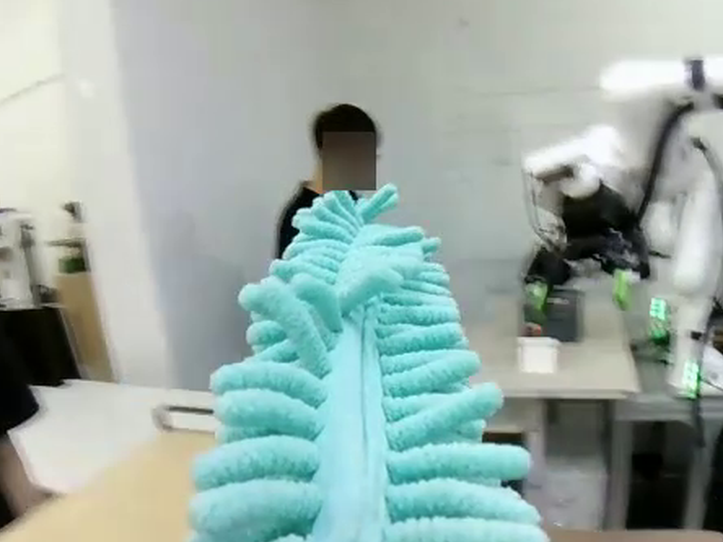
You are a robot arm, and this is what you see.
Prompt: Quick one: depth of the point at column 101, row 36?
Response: 1.651 metres

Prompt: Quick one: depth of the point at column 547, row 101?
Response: 3.056 metres

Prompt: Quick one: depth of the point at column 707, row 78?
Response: 0.587 metres

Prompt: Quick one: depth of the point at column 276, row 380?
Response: 0.109 metres

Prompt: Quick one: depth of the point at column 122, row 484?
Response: 0.416 metres

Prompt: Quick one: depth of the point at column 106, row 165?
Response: 1.728 metres

